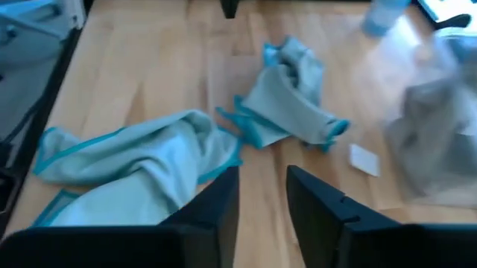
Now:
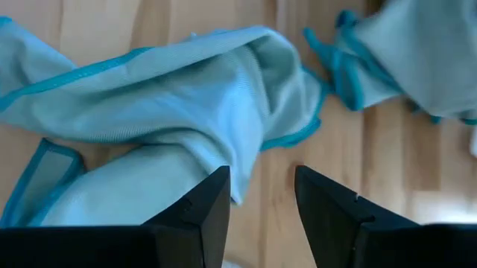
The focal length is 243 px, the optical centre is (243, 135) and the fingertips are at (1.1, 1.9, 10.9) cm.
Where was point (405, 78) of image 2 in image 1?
[281, 123]
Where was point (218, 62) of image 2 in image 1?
[167, 129]
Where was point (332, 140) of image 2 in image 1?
[252, 172]
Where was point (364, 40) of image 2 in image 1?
[247, 106]
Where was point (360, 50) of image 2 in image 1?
[249, 112]
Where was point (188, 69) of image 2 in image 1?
[150, 136]
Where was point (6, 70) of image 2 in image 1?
[50, 150]
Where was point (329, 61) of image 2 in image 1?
[236, 123]
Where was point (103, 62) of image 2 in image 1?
[102, 136]
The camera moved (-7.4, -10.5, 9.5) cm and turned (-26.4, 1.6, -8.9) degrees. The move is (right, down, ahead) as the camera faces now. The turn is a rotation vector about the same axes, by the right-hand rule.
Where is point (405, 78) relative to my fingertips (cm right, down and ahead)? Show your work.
Same point in image 1: (281, 123)
Lens distortion: small
With the camera's turn undone = (281, 123) rotated by (26.4, -1.6, 8.9) degrees = (290, 7)
Shift in x = 290 - 405 = -115 px
Pixels from centre = 290 - 243 = 47 px
Depth = (focal length * move right - pixels from centre * move ahead) / shift = (243 * (-7.4) - 47 * 9.5) / (-115) = (-1798.2 - 446.5) / (-115) = -2244.7 / (-115) = 19.5 cm
Right of the camera = (x - centre x) * depth / focal length = (405 - 243) * 19.5 / 243 = 13.0 cm
Down from the camera = (y - centre y) * depth / focal length = (78 - 135) * 19.5 / 243 = -4.6 cm
Offset = (right, down, depth) - fingertips = (13.0, -4.6, 19.5) - (1.1, 1.9, 10.9) = (11.9, -6.5, 8.6) cm
Between the fingers? no
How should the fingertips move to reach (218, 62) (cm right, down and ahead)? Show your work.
Same point in image 1: (167, 129)
Lens distortion: small
With the camera's turn undone = (167, 129) rotated by (26.4, -1.6, 8.9) degrees = (160, -9)
Shift in y = -9 - 62 = -71 px
Pixels from centre = -9 - 135 = -144 px
Depth = (focal length * move down - pixels from centre * move ahead) / shift = (243 * (-10.5) - (-144) * 9.5) / (-71) = (-2551.5 - (-1368)) / (-71) = -1183.5 / (-71) = 16.7 cm
Right of the camera = (x - centre x) * depth / focal length = (218 - 243) * 16.7 / 243 = -1.7 cm
Down from the camera = (y - centre y) * depth / focal length = (62 - 135) * 16.7 / 243 = -5.0 cm
Offset = (right, down, depth) - fingertips = (-1.7, -5.0, 16.7) - (1.1, 1.9, 10.9) = (-2.8, -6.9, 5.8) cm
Between the fingers? no
